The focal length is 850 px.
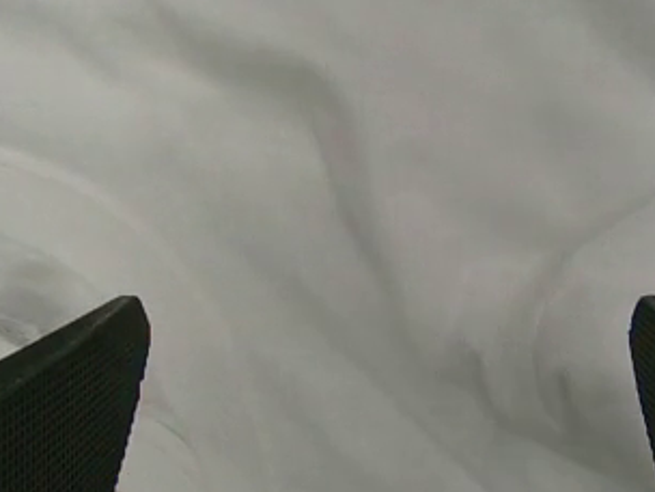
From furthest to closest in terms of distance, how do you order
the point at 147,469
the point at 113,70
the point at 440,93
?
the point at 147,469, the point at 113,70, the point at 440,93

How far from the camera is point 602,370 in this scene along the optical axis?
225 millimetres

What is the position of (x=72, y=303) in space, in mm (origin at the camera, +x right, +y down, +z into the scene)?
(-76, 17, 260)

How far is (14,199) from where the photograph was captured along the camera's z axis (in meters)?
0.256

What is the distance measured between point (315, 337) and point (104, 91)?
3.58 inches

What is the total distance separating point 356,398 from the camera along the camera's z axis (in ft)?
0.803

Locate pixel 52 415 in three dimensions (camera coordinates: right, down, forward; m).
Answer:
(-0.035, 0.021, 0.112)

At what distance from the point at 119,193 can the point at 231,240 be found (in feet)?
0.116

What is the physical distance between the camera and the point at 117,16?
234 mm

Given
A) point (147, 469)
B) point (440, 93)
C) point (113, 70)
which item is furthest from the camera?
point (147, 469)

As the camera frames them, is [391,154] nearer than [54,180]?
Yes

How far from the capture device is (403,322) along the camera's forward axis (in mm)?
235

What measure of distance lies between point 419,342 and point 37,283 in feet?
0.380

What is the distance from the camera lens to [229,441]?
25.9 centimetres

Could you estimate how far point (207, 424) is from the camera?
259 mm

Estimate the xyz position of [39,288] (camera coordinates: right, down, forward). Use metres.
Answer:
(-0.086, 0.012, 0.262)

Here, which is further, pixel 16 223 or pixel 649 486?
pixel 16 223

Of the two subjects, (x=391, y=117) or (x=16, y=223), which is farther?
(x=16, y=223)

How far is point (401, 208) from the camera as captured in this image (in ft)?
0.746

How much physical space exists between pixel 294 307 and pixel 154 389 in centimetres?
5.3

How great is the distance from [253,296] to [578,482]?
105 mm

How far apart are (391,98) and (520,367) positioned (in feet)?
0.267

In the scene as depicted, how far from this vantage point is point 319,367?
245 millimetres
